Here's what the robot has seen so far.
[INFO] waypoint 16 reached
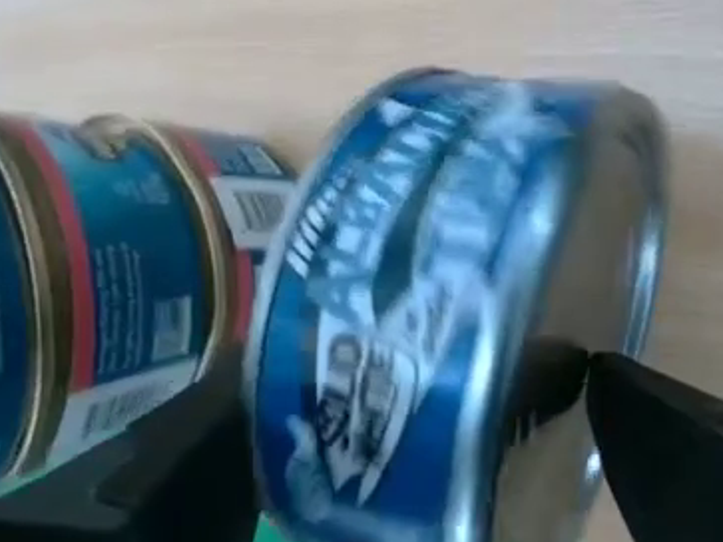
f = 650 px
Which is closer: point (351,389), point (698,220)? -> point (351,389)
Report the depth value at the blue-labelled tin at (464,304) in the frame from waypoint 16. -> about 72 mm
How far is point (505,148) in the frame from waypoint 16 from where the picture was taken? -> about 78 mm
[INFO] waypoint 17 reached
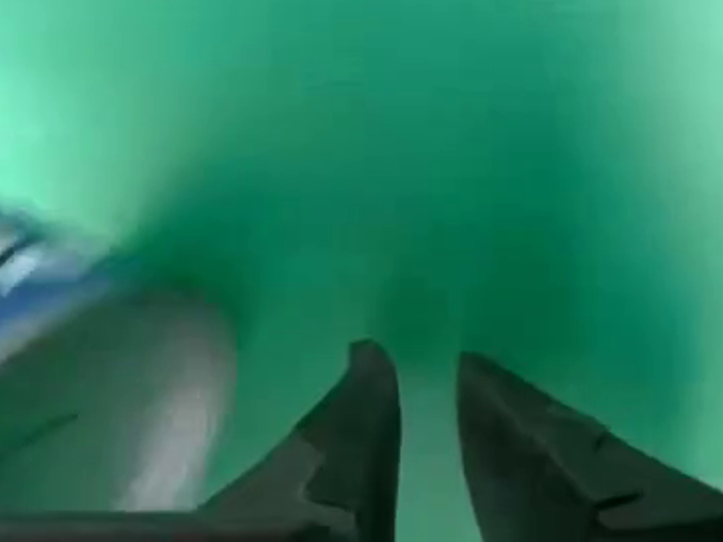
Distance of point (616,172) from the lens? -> about 97 mm
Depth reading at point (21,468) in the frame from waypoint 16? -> about 126 mm
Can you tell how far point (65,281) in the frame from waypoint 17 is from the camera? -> about 86 mm
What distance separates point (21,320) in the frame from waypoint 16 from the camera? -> about 114 mm
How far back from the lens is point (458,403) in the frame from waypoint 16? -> about 71 mm
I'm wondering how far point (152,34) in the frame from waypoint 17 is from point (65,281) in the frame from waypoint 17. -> about 51 mm
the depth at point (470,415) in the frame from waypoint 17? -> about 94 mm
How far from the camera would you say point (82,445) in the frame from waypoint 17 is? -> about 92 mm
